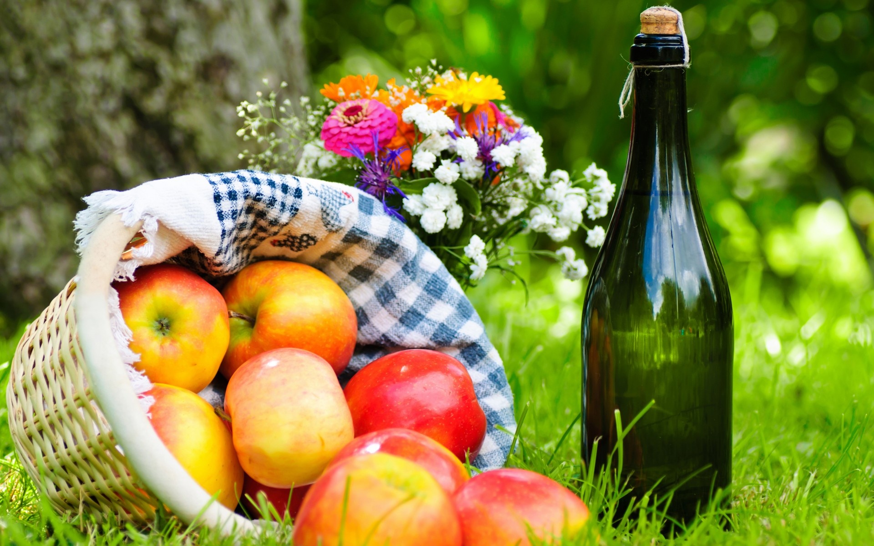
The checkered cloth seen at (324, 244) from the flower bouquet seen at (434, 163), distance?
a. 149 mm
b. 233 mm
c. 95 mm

c

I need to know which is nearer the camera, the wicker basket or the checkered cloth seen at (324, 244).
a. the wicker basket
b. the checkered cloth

a

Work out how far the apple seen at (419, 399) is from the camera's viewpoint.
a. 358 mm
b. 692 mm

b

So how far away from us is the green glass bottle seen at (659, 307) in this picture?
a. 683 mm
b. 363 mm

a

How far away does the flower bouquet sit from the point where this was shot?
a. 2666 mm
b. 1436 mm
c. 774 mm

c

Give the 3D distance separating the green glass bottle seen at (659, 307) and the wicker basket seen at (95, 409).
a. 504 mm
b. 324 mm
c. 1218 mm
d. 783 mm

b

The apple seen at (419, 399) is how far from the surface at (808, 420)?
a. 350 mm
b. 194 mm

a

